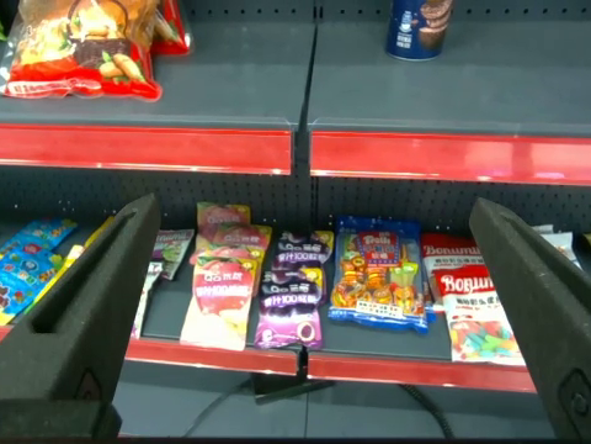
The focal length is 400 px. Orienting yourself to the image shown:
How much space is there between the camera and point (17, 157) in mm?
408

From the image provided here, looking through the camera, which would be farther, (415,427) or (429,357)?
(415,427)

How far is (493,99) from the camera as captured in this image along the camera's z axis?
1.305 feet

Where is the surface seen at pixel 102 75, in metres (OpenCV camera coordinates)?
(-0.198, -0.150, 0.421)

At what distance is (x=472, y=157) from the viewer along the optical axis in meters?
0.358

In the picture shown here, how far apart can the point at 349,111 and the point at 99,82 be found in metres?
0.262

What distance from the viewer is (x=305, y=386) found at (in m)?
0.953

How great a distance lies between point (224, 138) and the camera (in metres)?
0.373

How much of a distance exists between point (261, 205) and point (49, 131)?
0.476 metres

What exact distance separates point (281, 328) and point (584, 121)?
481 millimetres

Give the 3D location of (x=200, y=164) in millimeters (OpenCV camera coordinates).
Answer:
(-88, -53, 382)

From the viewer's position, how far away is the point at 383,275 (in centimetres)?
70.7

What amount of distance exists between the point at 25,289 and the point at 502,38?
85.3cm

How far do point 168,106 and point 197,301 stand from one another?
387mm

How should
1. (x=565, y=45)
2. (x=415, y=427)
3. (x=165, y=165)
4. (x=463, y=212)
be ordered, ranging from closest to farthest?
(x=165, y=165) → (x=565, y=45) → (x=463, y=212) → (x=415, y=427)

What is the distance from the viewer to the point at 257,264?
28.62 inches

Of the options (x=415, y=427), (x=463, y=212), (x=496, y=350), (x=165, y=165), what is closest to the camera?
(x=165, y=165)

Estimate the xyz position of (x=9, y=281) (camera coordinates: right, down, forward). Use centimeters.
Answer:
(-51.9, 10.9, 73.4)

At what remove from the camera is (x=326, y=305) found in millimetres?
699

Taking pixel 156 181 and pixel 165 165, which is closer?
pixel 165 165

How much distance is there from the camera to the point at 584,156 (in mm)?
352

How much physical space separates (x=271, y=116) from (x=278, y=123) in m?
0.020

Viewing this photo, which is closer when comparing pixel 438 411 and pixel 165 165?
pixel 165 165
